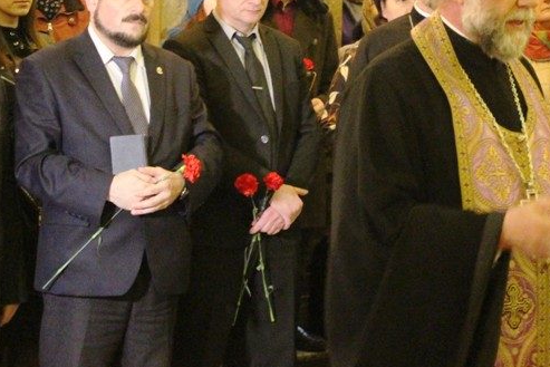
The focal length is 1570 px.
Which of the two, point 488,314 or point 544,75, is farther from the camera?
point 544,75

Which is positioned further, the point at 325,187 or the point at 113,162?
the point at 325,187

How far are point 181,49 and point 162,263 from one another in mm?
1011

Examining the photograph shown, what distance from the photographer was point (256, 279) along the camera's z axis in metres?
5.79

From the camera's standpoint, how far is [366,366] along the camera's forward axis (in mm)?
3755

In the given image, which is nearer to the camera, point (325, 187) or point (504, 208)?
point (504, 208)

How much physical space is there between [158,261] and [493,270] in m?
1.67

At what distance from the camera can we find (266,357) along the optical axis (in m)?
5.77

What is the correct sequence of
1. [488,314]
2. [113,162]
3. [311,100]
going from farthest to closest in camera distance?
[311,100], [113,162], [488,314]

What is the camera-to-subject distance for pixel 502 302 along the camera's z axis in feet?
12.0

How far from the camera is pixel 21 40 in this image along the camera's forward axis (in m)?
5.81

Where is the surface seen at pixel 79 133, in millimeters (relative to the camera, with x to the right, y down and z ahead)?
(-627, -161, 5042)

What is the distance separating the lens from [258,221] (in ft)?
18.6

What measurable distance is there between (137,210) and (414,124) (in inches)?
54.8

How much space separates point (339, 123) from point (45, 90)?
1.35 metres

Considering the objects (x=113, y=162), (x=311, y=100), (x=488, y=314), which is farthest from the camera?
(x=311, y=100)

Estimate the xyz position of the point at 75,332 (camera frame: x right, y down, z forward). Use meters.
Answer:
(-0.63, 0.47, 4.98)

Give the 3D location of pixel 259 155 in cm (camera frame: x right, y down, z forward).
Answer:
(-6, -10, 575)

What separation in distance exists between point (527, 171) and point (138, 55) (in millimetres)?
1788

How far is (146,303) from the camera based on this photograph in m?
5.07

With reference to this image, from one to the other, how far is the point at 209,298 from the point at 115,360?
0.60 m

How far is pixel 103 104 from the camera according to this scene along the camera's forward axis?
506 cm

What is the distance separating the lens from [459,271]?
3.61 m
